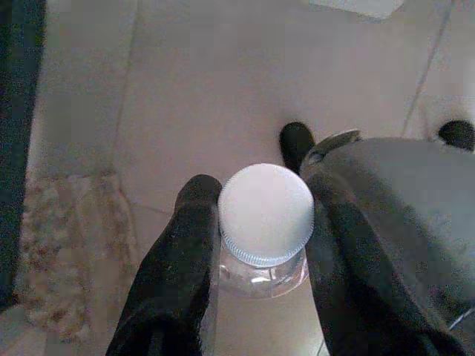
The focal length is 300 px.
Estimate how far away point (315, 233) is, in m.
0.081
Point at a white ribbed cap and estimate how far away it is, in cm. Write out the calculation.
Pixel: (266, 202)
Opposite edges: (266, 164), (266, 266)
Size in the image = 266 - 164 = 102 px
Physical size ~ 2.8 cm
Depth = focal length * physical size / size in the image = 300 * 2.8 / 102 = 8.2 cm
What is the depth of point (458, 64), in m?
0.576
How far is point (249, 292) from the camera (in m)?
0.104
